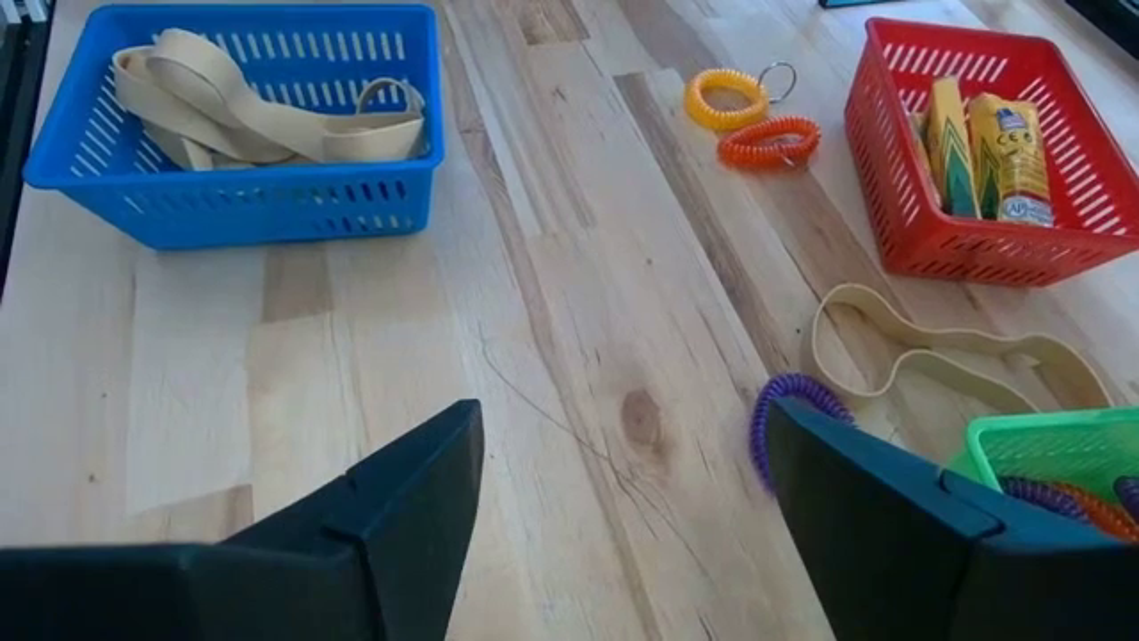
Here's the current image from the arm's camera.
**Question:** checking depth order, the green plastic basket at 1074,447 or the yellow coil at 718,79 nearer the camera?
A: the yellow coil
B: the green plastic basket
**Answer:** B

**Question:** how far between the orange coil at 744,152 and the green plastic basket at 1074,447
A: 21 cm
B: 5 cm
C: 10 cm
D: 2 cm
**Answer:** A

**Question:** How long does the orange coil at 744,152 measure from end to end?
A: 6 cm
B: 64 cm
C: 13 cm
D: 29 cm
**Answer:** A

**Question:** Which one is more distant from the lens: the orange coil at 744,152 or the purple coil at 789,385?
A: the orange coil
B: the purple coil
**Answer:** A

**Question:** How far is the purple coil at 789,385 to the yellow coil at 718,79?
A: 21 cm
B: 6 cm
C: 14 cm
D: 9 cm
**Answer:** A

